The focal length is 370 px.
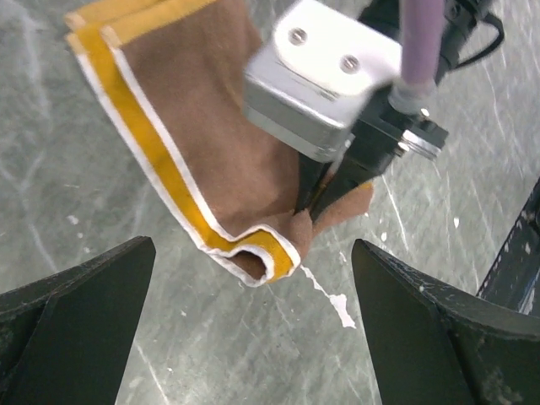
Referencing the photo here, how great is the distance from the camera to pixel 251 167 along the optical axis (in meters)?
0.278

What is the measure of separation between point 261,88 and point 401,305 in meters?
0.078

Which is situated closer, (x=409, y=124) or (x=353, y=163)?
(x=409, y=124)

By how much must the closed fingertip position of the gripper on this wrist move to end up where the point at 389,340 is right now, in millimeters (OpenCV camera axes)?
(43, 23, -41)

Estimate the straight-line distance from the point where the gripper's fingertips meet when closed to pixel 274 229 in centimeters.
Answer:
10.3

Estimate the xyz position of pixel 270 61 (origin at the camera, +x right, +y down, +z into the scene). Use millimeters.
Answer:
(0, -46, 118)

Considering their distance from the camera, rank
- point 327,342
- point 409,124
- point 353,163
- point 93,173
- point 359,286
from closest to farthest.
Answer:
point 359,286 → point 409,124 → point 353,163 → point 93,173 → point 327,342

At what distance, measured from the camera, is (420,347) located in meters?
0.087

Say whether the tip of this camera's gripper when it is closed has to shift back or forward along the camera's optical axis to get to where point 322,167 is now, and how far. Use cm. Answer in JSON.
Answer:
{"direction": "forward", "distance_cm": 7.0}

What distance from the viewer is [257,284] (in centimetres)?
26.3

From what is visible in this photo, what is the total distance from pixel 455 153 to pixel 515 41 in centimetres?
23.1

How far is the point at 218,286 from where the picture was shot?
27.2cm

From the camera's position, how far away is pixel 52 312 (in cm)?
8.1

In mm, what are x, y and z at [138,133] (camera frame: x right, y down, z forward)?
(-90, -47, 249)

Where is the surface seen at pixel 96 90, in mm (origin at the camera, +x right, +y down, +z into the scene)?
(-118, -76, 246)

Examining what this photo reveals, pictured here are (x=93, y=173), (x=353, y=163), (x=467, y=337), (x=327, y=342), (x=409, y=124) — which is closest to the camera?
(x=467, y=337)

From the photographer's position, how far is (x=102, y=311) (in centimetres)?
10.6

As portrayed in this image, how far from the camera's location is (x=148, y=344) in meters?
0.245

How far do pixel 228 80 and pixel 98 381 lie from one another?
222 millimetres

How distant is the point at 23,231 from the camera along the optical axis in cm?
22.2

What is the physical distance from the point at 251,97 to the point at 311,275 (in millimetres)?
210

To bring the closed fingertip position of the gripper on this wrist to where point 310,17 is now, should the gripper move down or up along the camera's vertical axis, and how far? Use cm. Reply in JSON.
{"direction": "up", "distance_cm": 8.1}

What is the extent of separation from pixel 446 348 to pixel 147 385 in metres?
0.225

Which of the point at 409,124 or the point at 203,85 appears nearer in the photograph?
the point at 409,124

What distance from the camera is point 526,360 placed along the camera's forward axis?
0.052 meters

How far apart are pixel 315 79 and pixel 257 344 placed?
0.728 ft

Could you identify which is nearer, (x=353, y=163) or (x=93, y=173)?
(x=353, y=163)
